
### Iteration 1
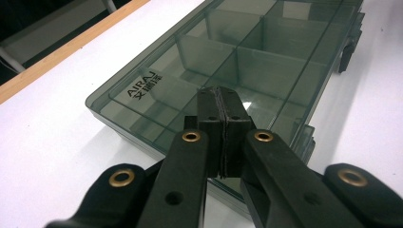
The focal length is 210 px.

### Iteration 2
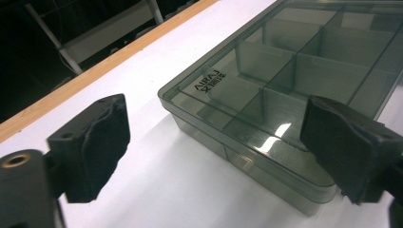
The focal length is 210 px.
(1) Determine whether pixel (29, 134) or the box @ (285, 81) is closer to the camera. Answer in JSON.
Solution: {"result": "box @ (285, 81)"}
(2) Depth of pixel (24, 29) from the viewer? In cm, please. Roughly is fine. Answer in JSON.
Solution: {"result_cm": 119}
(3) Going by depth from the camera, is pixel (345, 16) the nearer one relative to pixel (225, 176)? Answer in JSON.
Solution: {"result": false}
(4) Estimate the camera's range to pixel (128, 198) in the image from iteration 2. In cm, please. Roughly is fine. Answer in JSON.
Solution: {"result_cm": 16}
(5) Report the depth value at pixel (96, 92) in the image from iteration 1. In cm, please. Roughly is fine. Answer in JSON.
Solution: {"result_cm": 15}
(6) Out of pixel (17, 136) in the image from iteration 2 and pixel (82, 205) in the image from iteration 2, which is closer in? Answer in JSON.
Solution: {"result": "pixel (82, 205) in the image from iteration 2"}
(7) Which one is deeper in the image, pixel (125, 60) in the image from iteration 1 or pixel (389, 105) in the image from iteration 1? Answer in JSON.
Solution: {"result": "pixel (125, 60) in the image from iteration 1"}
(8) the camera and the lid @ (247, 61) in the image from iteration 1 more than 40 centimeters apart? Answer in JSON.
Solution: {"result": false}
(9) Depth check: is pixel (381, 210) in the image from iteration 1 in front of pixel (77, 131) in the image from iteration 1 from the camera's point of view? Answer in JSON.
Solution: {"result": true}
